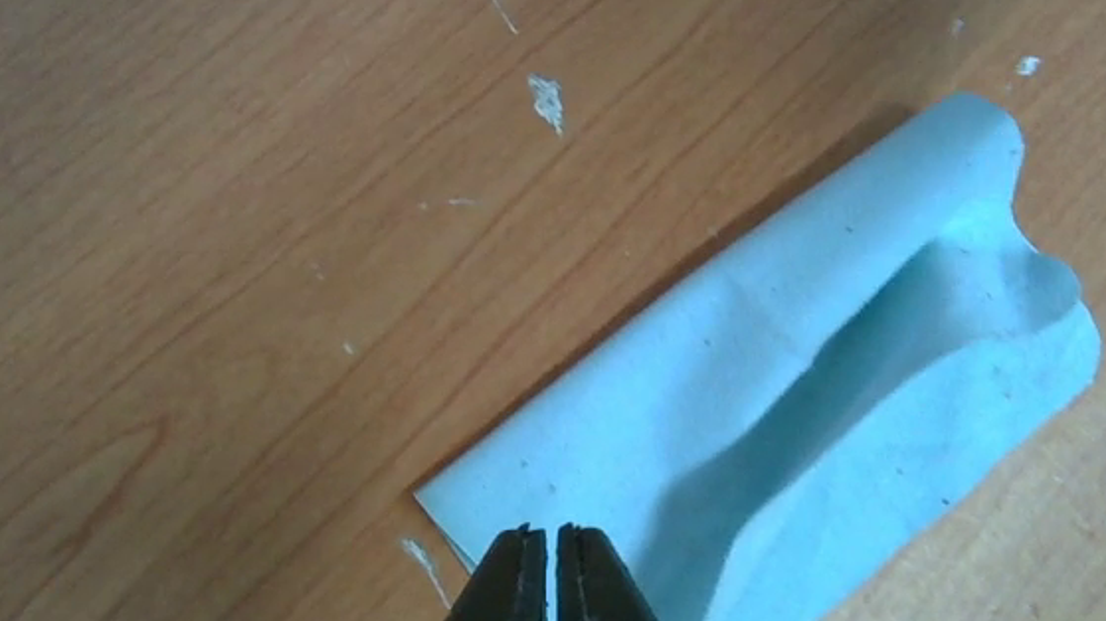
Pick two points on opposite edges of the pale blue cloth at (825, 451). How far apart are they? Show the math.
True size ≈ 6.8 cm
Edge pixels: (687, 278), (901, 545)
Size in the image = sqrt((901 - 687)^2 + (545 - 278)^2) = 342 px
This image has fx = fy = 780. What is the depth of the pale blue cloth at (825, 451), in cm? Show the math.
Distance from the camera = focal length * true size / size in the image = 780 * 6.8 / 342 = 15.5 cm
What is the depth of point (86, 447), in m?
0.144
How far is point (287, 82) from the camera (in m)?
0.158
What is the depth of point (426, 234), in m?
0.155
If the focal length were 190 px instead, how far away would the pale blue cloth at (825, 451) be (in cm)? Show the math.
Distance from the camera = focal length * true size / size in the image = 190 * 6.8 / 342 = 3.8 cm
